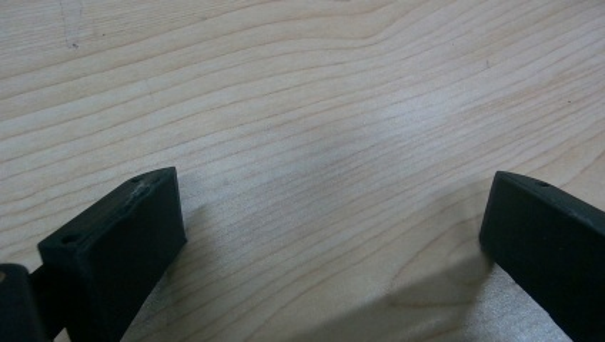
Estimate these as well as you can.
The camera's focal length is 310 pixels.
(1) Pixel [534, 274] vs pixel [424, 294]: is the first one farther from the camera?
Solution: No.
(2) From the camera, how far is pixel [10, 117] in inches? A rough figure will do.
Solution: The camera is 5 inches from pixel [10, 117].
(3) What distance is pixel [260, 147] from the camera at in inches? A rough figure will do.
Solution: Roughly 4 inches.
(4) i need the depth for pixel [179, 170]
Measure in inches. A rough figure will do.
Solution: It's roughly 4 inches from the lens.
(5) Check whether the distance from the camera to pixel [457, 221] exceeds 8 inches.
Solution: No.
(6) Tell me the distance from the viewpoint to pixel [504, 100]. Measure in inches. A rough figure will do.
Solution: Maybe 5 inches.
